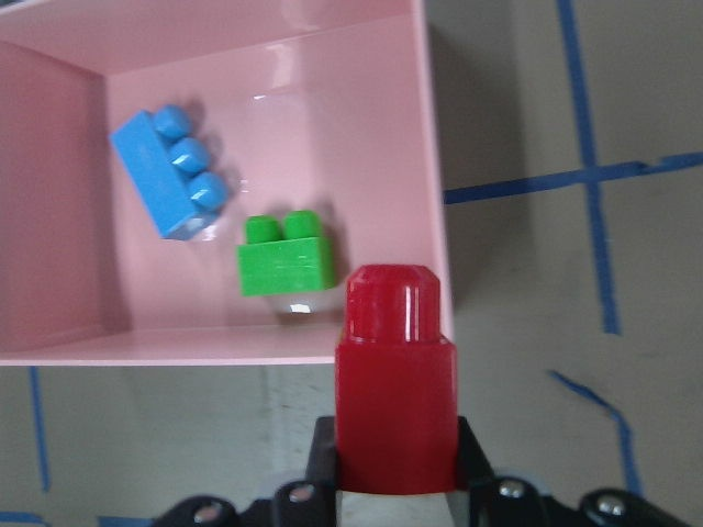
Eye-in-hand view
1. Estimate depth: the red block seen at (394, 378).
around 13.8 centimetres
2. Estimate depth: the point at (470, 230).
around 35.6 centimetres
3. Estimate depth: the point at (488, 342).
around 35.3 centimetres
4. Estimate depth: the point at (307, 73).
around 38.7 centimetres
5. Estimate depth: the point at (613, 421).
around 33.1 centimetres
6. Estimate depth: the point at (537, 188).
around 34.4 centimetres
